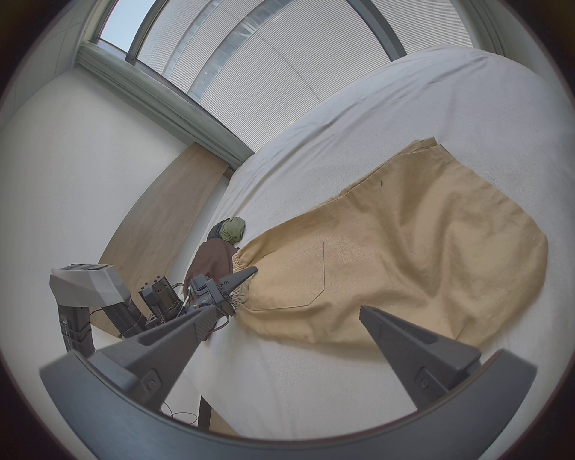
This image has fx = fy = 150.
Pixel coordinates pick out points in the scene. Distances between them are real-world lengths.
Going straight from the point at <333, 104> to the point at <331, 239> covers 30.9 in.
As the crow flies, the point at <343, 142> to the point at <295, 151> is 9.4 in.
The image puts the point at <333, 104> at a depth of 25.2 in.
